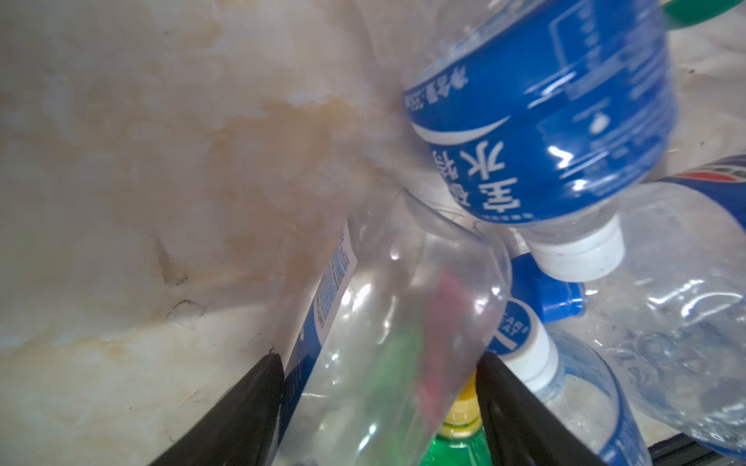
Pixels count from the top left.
Sideways move to line up with the small green bottle at pixel (459, 447), please.

3.5 cm to the right

How do I reposition the tool tip sideways and up or down so it's aimed at the white-capped blue-labelled bottle at pixel (540, 105)?

3.6 cm to the right; 8.3 cm up

In this wrist-cam shot, should you move up or down to point straight at the small green bottle at pixel (459, 447)?

down

